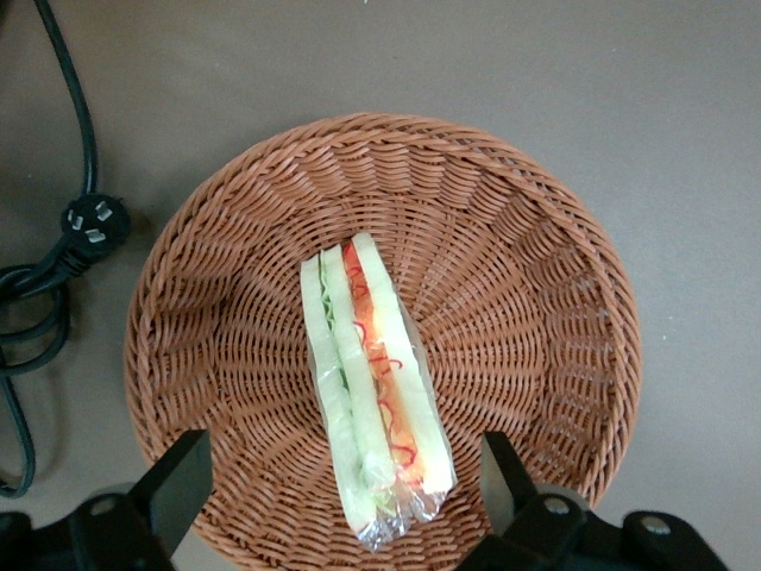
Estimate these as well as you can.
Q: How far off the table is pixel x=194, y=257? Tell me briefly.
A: Pixel x=194, y=257 is 4.4 cm above the table.
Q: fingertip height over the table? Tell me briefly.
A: The fingertips are 15.1 cm off the table.
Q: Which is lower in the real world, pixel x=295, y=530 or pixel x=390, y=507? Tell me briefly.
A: The one that's lower is pixel x=295, y=530.
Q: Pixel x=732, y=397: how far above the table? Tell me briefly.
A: Relative to the table, the height of pixel x=732, y=397 is 0.0 cm.
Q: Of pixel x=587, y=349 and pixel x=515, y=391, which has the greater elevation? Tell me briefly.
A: Of pixel x=587, y=349 and pixel x=515, y=391, pixel x=587, y=349 is higher.
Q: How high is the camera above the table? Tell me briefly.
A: The camera is 30.4 cm above the table.
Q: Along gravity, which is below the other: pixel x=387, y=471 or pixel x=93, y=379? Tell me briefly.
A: The one that's lower is pixel x=93, y=379.
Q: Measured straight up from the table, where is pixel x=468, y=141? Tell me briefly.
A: Relative to the table, the height of pixel x=468, y=141 is 5.4 cm.
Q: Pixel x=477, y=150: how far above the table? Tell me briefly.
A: Measured up from the table, pixel x=477, y=150 is at 5.4 cm.
